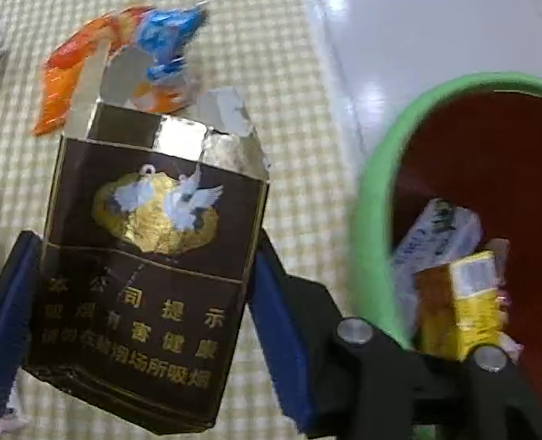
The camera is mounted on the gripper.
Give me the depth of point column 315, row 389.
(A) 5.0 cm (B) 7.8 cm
B
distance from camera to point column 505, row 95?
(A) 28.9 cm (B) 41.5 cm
A
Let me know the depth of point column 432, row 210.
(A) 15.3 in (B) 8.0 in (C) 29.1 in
A
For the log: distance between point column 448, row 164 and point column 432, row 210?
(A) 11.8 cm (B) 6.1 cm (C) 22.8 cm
B
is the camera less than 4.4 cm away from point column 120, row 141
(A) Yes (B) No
B
